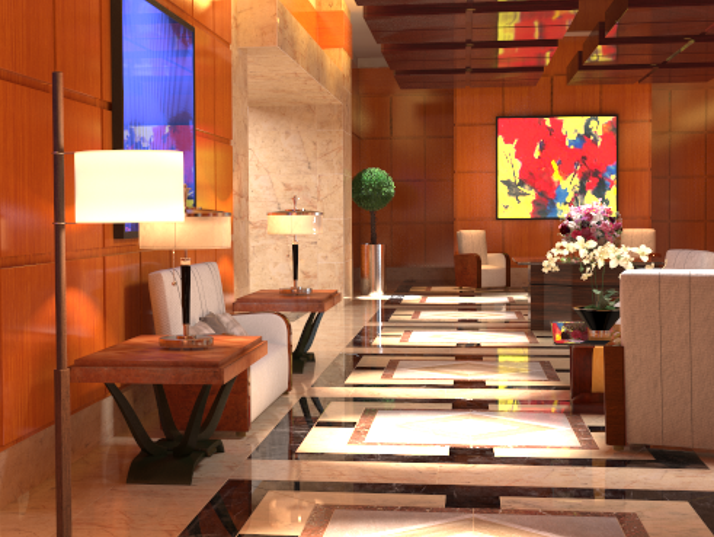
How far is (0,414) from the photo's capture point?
5.38 meters

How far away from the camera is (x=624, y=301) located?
672cm

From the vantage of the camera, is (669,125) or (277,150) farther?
(669,125)

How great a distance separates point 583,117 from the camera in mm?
21787

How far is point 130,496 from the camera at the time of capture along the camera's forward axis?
18.8 ft

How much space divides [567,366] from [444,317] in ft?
16.1

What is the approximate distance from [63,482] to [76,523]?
1.77 m

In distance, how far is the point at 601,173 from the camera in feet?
71.5

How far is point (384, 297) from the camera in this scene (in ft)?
63.5

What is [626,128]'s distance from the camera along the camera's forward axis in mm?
21792

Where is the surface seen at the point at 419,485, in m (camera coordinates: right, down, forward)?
(0.29, 1.00, 6.02)

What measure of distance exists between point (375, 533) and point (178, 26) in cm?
451

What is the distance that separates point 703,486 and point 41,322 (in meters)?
3.13

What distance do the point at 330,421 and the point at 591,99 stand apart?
1502cm

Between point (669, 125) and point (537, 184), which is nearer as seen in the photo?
point (537, 184)

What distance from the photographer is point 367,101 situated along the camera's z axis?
79.8ft

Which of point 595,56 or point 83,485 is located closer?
point 83,485

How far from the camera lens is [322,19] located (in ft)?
57.1

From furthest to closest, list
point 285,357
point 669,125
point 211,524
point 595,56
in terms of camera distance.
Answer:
point 669,125 → point 595,56 → point 285,357 → point 211,524

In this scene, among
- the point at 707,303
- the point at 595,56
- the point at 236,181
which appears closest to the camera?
the point at 707,303

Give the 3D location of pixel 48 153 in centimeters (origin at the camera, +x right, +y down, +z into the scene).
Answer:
(-145, -54, 598)

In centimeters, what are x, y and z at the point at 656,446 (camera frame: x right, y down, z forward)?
(160, 95, 707)

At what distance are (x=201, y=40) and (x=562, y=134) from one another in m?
13.1
